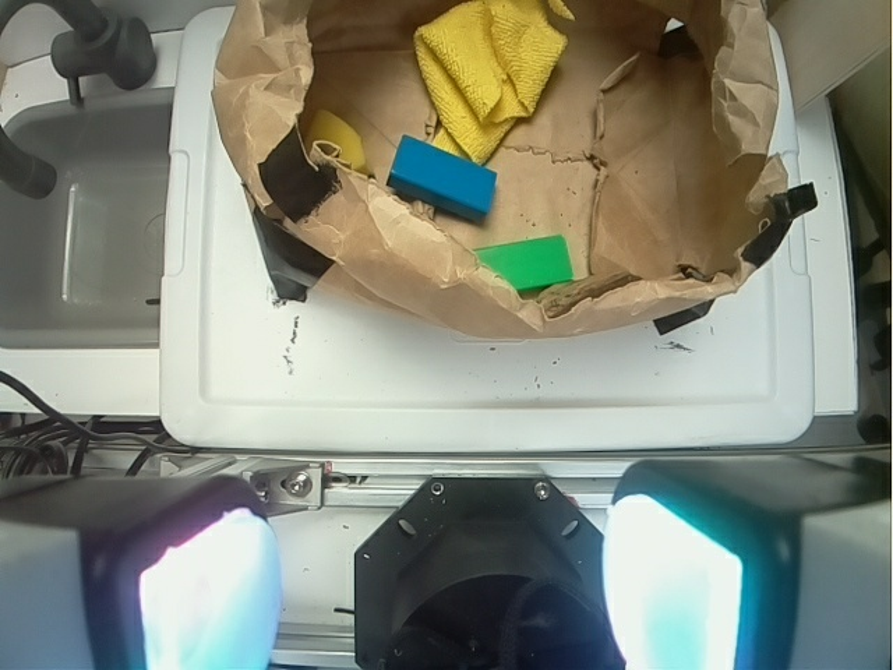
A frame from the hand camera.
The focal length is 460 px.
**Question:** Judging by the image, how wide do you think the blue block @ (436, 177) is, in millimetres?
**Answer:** The real-world width of the blue block @ (436, 177) is close to 31 mm.

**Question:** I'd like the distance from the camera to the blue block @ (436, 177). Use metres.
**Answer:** The blue block @ (436, 177) sits 0.261 m from the camera.

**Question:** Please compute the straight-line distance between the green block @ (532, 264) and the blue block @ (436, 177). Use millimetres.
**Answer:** A straight line from the green block @ (532, 264) to the blue block @ (436, 177) would be 75 mm long.

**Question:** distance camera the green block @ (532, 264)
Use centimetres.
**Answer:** The range from the camera to the green block @ (532, 264) is 26.8 cm.

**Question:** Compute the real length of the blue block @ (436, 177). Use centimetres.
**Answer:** The span of the blue block @ (436, 177) along its longest direction is 6.1 cm.

